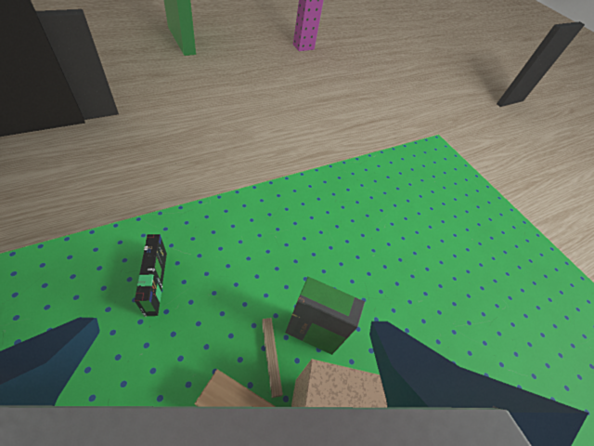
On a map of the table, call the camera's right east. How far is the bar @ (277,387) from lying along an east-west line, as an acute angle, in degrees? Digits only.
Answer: 79
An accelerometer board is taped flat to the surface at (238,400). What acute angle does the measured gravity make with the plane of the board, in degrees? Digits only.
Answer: 90
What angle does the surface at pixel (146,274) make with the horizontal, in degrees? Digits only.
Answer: 0
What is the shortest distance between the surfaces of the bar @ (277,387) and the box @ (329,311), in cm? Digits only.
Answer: 1.3
